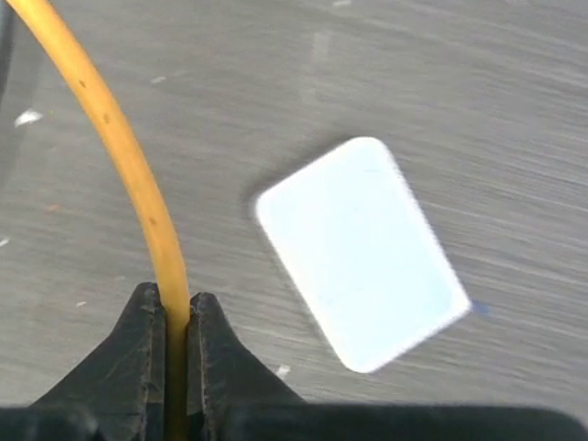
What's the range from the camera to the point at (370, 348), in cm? The depth is 31.2 centimetres.
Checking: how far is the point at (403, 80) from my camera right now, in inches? Looks like 13.2 inches.
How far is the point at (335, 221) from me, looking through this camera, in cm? I'd say 30.5 centimetres.
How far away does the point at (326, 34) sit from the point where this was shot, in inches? Somewhere near 12.7 inches.
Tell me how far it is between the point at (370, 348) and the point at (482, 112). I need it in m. approx 0.140 metres
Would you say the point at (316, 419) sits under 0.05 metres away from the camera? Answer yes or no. yes
